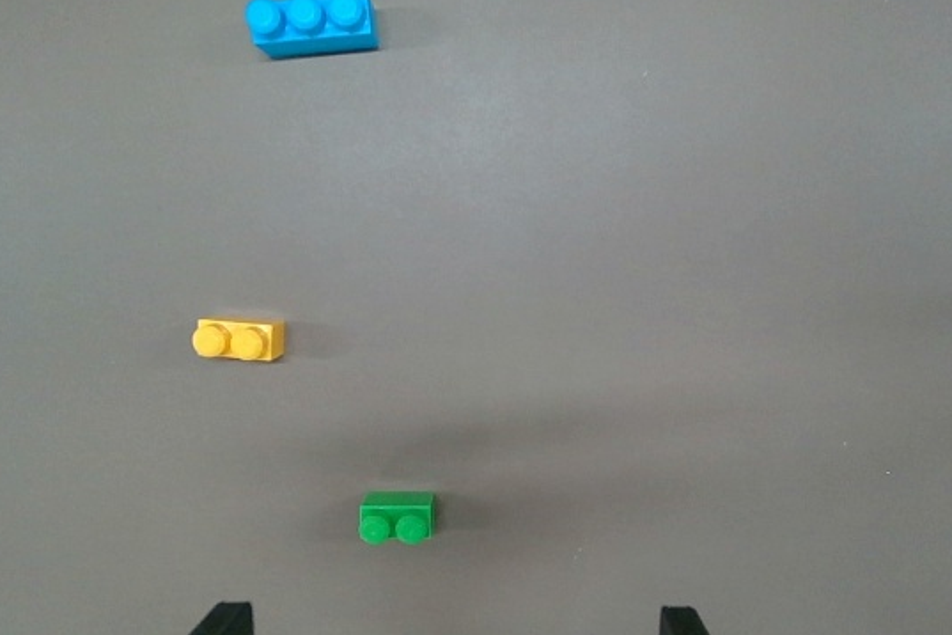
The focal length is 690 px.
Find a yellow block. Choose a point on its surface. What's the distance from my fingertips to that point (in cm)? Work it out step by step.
Where the fingertips would meet: pixel (460, 620), depth ≈ 16.4 cm
Yellow block: pixel (220, 336), depth ≈ 56.7 cm
Forward = object depth - fingertip depth = 56.7 - 16.4 = 40.3 cm
Right of the fingertips ≈ -22.4 cm
Down from the fingertips ≈ -8.3 cm
Straight-line distance = √(forward² + right² + down²) = √(40.3² + (-22.4)² + (-8.3)²) = 46.8 cm
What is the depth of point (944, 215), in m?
0.613
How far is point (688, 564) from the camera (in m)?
0.664
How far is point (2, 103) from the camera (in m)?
0.577
